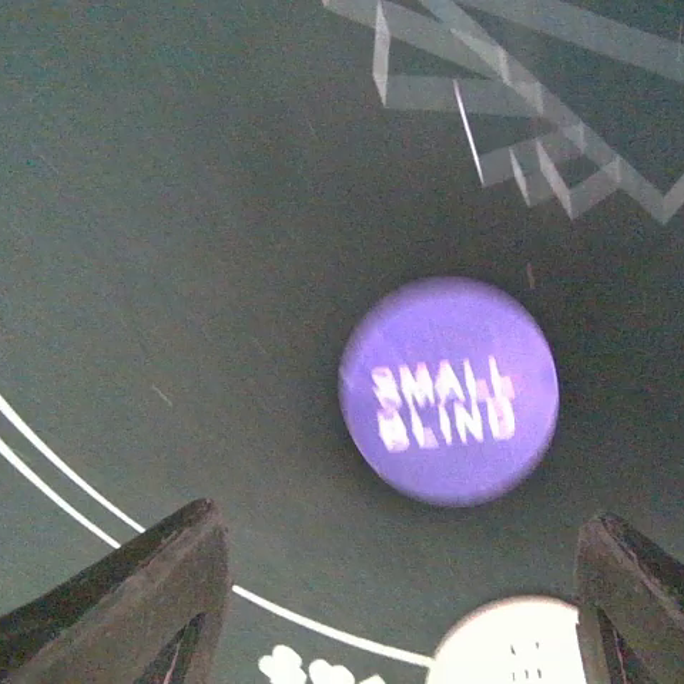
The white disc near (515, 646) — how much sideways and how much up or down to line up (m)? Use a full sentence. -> Relative to where the gripper currently aims, the white disc near (515, 646) lies 0.02 m right and 0.05 m down.
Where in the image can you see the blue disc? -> (446, 389)
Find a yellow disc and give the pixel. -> I'd need a view that shows the yellow disc, and this one doesn't.
